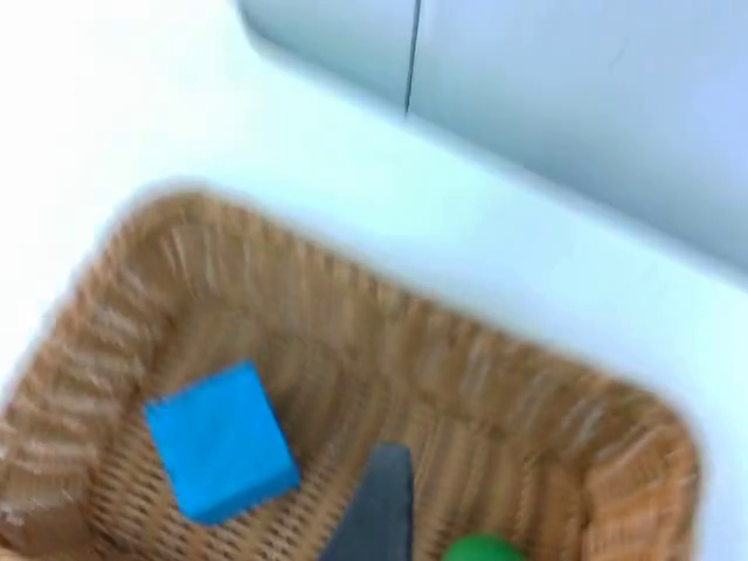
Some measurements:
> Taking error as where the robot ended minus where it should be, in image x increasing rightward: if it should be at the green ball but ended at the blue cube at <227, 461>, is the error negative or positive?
negative
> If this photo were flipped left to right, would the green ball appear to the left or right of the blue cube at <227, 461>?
left
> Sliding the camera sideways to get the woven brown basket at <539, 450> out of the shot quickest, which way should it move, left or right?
left
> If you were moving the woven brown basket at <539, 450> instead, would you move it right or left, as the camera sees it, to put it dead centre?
left
